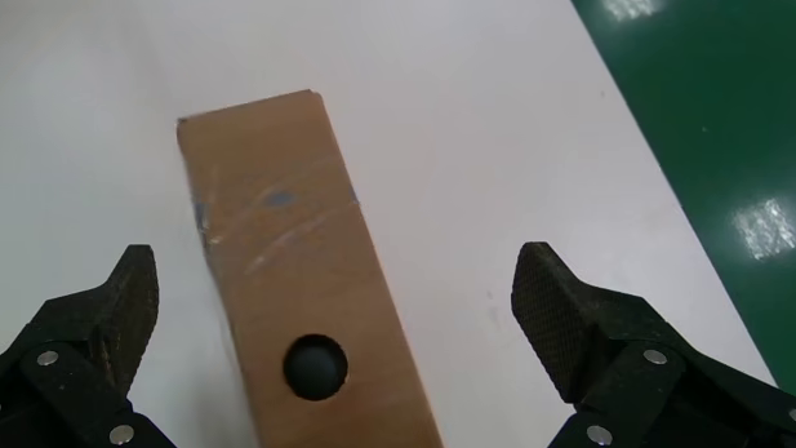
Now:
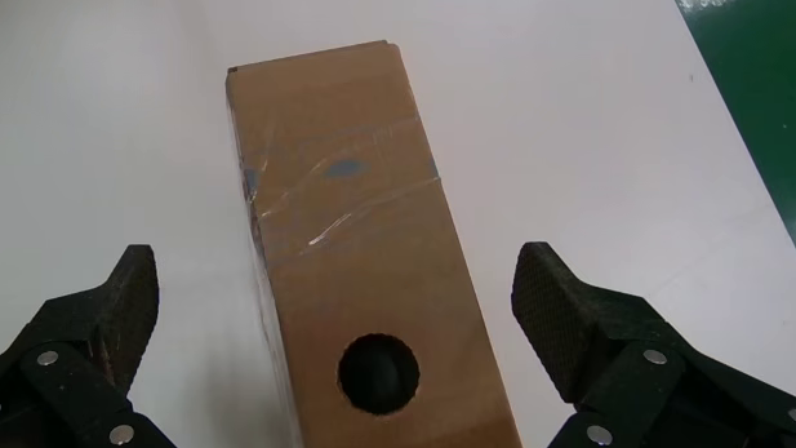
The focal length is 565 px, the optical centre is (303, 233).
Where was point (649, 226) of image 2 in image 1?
[572, 231]
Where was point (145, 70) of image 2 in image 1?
[102, 109]
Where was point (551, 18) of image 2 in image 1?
[476, 47]
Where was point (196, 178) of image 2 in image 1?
[156, 210]
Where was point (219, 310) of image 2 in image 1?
[184, 333]
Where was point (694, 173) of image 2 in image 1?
[609, 181]
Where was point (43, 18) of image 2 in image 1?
[0, 64]
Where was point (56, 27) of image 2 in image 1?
[13, 72]
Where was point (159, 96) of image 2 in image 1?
[116, 133]
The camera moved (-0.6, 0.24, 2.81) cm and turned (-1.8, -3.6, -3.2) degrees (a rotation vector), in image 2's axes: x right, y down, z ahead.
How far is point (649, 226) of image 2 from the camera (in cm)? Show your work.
Match in image 1: (572, 231)
Lens distortion: small
With the camera's turn undone = (572, 231) rotated by (1.8, 3.6, 3.2) degrees = (617, 229)
Parallax in x = 617 − 649 = -32 px
Pixels from centre = 617 − 303 = 314 px
Depth = (focal length × move right − pixels from centre × move ahead) ÷ parallax = (565 × (-0.6) − 314 × 2.81) ÷ (-32) = (-339 − 882.34) ÷ (-32) = -1221.34 ÷ (-32) = 38.2 cm
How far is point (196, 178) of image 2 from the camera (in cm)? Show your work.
Match in image 1: (156, 210)
Lens distortion: small
With the camera's turn undone = (156, 210) rotated by (1.8, 3.6, 3.2) degrees = (195, 186)
Parallax in y = 186 − 178 = 8 px, too small to triangulate
Depth ≈ 38.2 cm
